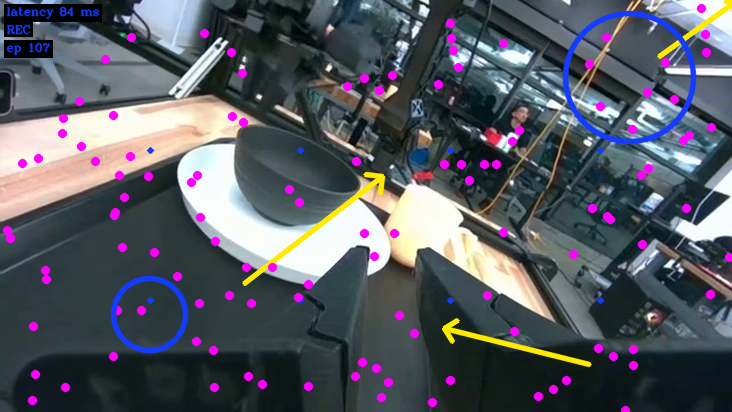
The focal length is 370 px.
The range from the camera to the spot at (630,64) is 4188 millimeters.
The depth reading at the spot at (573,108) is 4405 millimeters.
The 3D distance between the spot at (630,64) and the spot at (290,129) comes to 4902 millimeters.
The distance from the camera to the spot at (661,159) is 4402 millimeters.
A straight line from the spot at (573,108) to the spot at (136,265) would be 5058 millimeters long.
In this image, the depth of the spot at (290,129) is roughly 751 millimeters.
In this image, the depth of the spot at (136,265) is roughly 289 millimeters.
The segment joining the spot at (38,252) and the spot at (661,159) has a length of 5652 millimeters.
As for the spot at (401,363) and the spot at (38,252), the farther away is the spot at (401,363).
